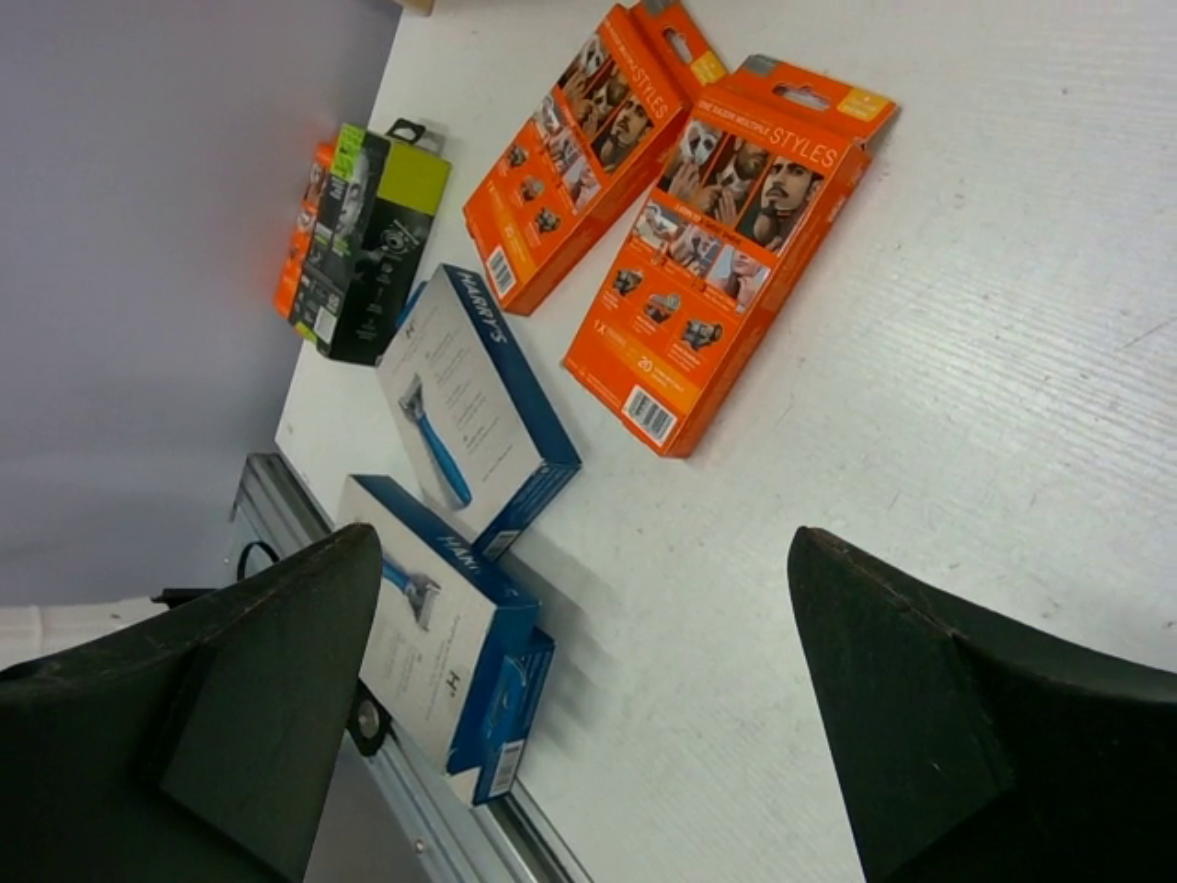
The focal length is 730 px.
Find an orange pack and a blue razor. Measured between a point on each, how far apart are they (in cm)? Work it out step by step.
Orange pack: pixel (769, 157), depth ~ 34.4 cm
Blue razor: pixel (411, 403), depth ~ 53.1 cm
Difference in the image plane ~ 24.2 cm
Depth difference = 53.1 - 34.4 = 18.7 cm
Straight-line distance = sqrt(difference in the image plane**2 + depth difference**2) = sqrt(24.2**2 + 18.7**2) = 30.6 cm
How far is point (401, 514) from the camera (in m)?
0.475
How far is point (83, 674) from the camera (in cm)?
7.2
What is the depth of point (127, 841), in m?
0.070
